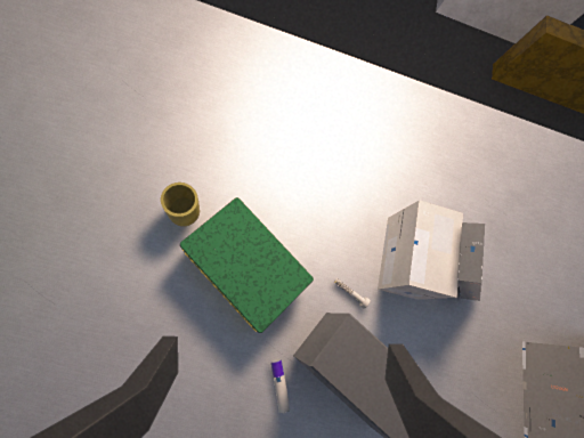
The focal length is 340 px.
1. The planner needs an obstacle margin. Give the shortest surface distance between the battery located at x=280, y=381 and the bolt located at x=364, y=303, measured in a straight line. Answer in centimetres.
9.1 cm
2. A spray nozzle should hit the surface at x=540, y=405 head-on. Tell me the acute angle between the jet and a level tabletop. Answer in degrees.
0°
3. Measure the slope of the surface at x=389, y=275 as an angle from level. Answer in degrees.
90°
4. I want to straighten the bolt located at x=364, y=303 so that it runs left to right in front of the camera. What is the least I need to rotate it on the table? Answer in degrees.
36°
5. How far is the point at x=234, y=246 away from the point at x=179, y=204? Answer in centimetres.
8.2 cm
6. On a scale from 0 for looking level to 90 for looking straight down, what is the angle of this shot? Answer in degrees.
71°
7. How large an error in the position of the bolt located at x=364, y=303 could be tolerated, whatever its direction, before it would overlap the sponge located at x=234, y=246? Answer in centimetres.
3.1 cm
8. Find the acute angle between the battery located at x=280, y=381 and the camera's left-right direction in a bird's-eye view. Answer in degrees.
79°
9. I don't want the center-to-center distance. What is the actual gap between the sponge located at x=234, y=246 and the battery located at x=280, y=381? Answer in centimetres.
3.1 cm
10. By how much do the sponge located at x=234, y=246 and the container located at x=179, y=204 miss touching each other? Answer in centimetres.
1.5 cm
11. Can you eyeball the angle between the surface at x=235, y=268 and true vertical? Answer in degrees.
90°
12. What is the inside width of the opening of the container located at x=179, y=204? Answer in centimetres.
2.8 cm
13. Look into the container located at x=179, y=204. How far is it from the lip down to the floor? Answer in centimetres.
3.7 cm
